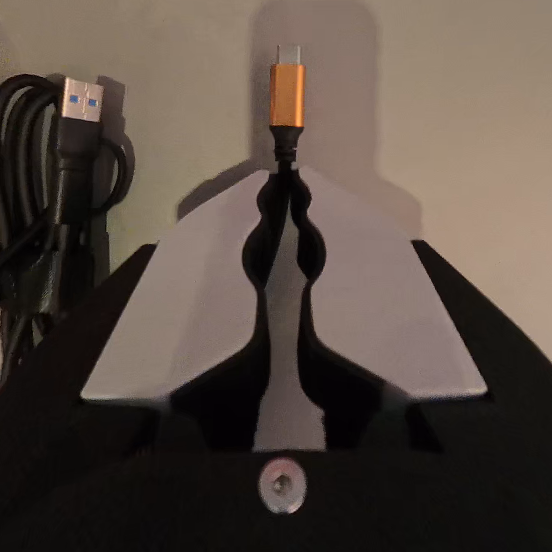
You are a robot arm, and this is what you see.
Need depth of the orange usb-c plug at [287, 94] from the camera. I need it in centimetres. ~12.4 centimetres.
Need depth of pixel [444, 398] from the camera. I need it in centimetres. ~6.8 centimetres.
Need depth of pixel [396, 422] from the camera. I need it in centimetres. ~6.5 centimetres.
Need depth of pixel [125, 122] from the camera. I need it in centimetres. ~15.0 centimetres.
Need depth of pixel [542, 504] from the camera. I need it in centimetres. ~5.7 centimetres.
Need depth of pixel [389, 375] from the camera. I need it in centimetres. ~7.1 centimetres.
